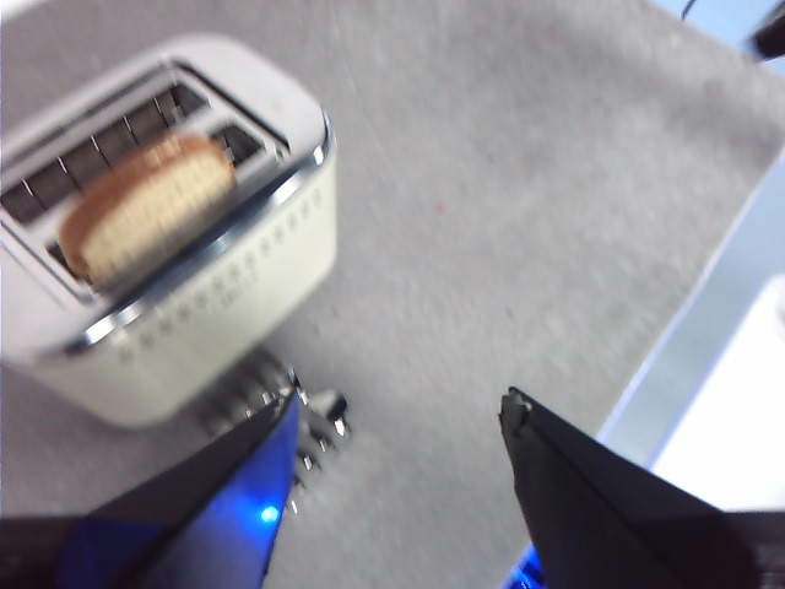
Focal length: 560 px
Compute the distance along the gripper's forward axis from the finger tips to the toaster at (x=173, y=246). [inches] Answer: 8.1 in
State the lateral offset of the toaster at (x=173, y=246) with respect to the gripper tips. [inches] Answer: 5.3 in to the left
